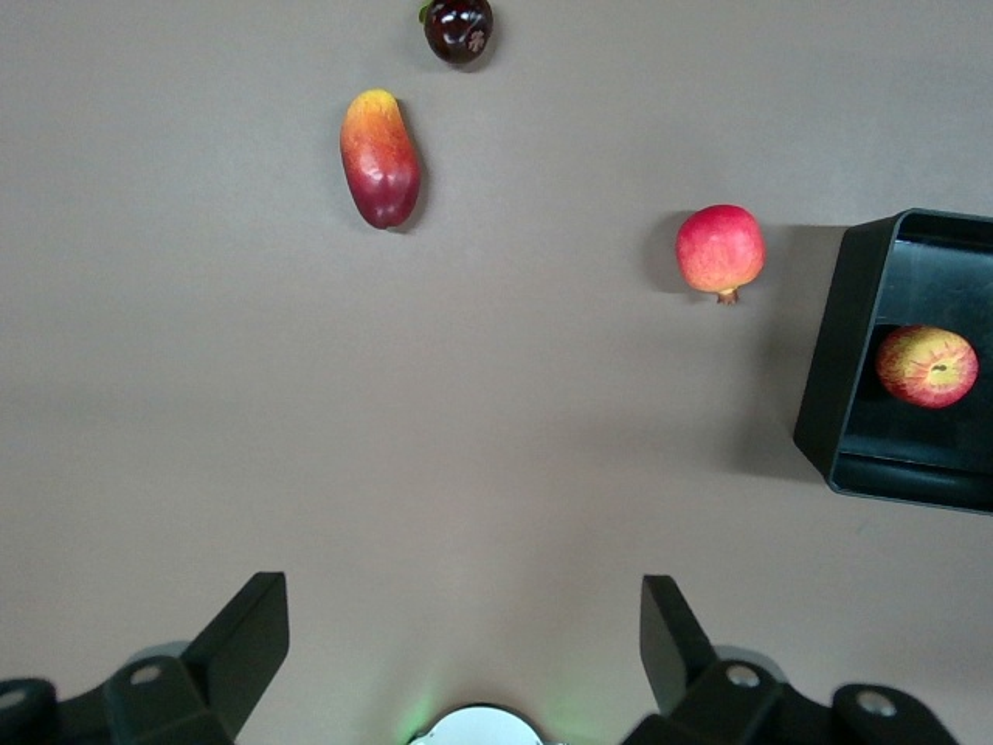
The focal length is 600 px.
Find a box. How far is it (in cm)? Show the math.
Position in the image: (919, 264)
Opposite edges: (892, 218), (892, 497)
Apparent span = 497 - 218 = 279 px
Actual span ≈ 24.6 cm
Distance = focal length * actual span / apparent span = 600 * 24.6 / 279 = 52.9 cm
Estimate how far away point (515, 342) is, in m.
0.613
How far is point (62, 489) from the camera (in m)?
0.685
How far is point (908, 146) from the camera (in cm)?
54.8
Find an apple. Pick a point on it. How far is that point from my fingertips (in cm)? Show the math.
Where the fingertips would meet: at (463, 606), depth ≈ 16.4 cm
Apple: at (925, 363), depth ≈ 52.1 cm
Ahead = object depth - fingertip depth = 52.1 - 16.4 = 35.7 cm
Right of the fingertips ≈ 38.1 cm
Down from the fingertips ≈ -7.6 cm
Straight-line distance = sqrt(ahead^2 + right^2 + down^2) = sqrt(35.7^2 + 38.1^2 + (-7.6)^2) = 52.8 cm
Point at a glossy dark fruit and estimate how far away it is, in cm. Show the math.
Position in the image: (456, 24)
Opposite edges: (425, 32), (491, 32)
Apparent span = 491 - 425 = 66 px
Actual span ≈ 5.6 cm
Distance = focal length * actual span / apparent span = 600 * 5.6 / 66 = 50.9 cm
